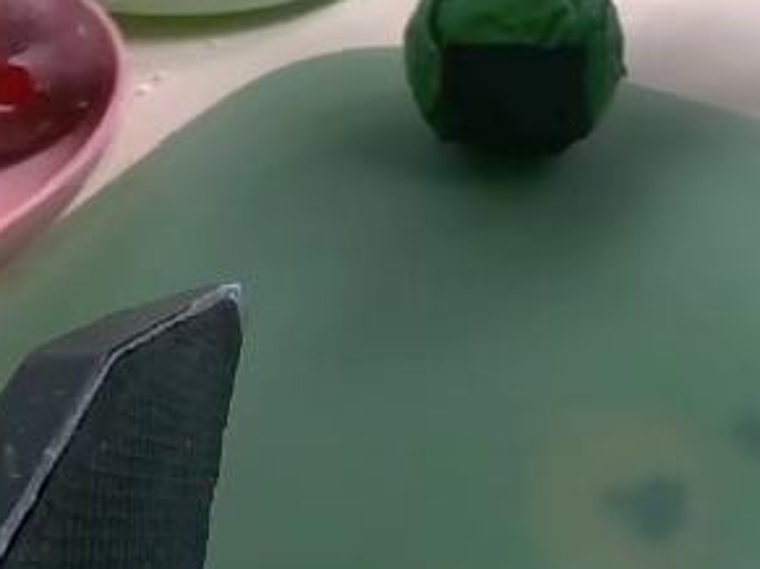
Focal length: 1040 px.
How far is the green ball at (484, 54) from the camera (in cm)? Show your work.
Physical span ≈ 5.7 cm
Opposite edges: (406, 54), (622, 54)
Apparent span = 622 - 406 = 216 px
Depth = focal length · physical span / apparent span = 1040 · 5.7 / 216 = 27.4 cm
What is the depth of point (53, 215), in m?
0.244
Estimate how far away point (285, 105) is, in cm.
30.7
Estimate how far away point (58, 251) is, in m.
0.244
